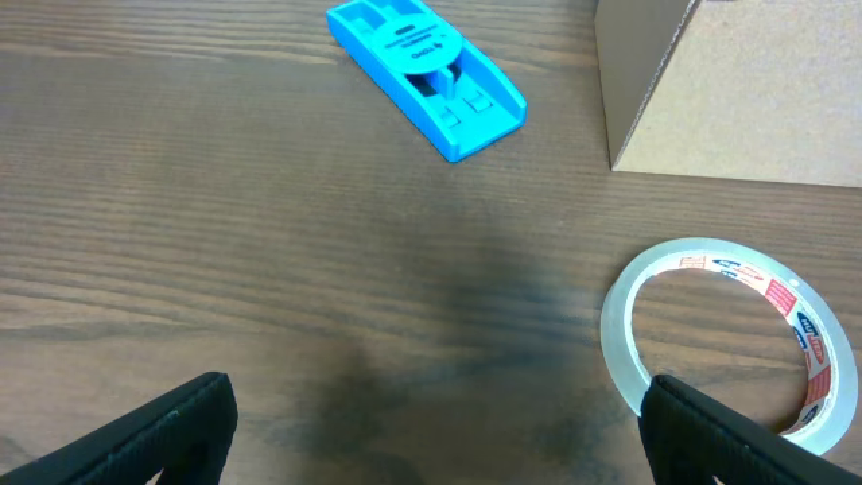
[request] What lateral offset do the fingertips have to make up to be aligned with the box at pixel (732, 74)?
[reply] Lining my fingers up with the box takes a sideways move of 0.120 meters right.
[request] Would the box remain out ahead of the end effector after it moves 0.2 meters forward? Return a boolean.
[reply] false
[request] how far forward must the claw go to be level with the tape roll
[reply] The approach-axis offset between the TCP and the tape roll is 0.102 meters.
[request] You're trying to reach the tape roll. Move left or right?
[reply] For alignment with the tape roll, the direction of travel is right.
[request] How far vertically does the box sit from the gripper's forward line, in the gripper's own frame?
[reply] In the wrist camera image, the vertical offset of the box from the gripper's pointing line is 0.057 meters up.
